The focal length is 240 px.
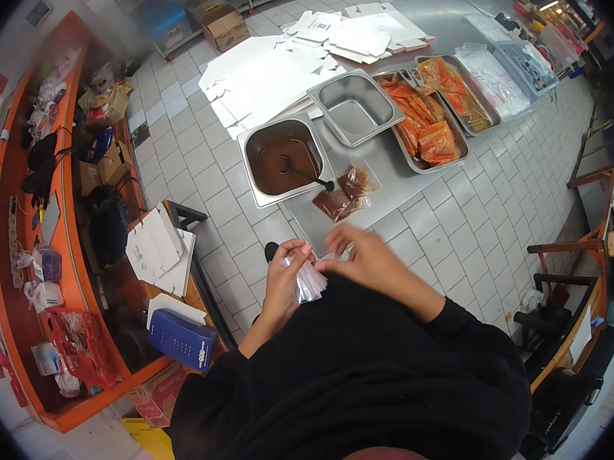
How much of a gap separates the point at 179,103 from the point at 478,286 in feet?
8.724

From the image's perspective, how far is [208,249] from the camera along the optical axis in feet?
4.620

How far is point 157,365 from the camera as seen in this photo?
81.8cm

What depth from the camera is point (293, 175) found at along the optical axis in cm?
53.5

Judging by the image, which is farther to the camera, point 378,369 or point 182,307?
point 182,307

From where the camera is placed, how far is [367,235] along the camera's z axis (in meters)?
0.328

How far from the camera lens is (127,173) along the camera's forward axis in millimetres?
1317

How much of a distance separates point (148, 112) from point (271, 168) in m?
1.849

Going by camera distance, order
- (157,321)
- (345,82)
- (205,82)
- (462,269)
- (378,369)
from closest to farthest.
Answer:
(378,369), (345,82), (205,82), (157,321), (462,269)

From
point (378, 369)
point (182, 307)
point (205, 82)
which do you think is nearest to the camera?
point (378, 369)

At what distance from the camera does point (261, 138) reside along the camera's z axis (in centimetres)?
53.6

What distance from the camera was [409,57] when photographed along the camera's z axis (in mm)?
581

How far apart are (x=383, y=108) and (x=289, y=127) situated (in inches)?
9.43

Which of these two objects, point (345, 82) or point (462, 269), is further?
point (462, 269)

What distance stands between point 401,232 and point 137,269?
1.443 m

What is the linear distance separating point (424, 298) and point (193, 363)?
0.948m

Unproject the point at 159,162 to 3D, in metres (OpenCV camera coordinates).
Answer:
(-1.120, -0.509, 1.486)

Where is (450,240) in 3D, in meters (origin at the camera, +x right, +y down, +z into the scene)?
(0.933, 0.075, 1.335)

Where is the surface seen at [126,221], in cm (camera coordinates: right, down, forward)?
(-110.8, -4.8, 113.6)

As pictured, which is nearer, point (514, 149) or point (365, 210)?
point (365, 210)

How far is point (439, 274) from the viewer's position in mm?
1311

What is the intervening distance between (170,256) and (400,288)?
3.167 ft

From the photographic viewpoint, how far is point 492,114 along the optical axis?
527 millimetres
